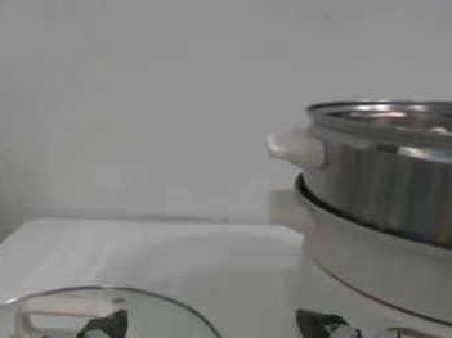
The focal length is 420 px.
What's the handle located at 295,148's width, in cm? approximately 4.6 centimetres
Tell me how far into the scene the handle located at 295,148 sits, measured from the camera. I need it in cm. approximately 35.4 centimetres
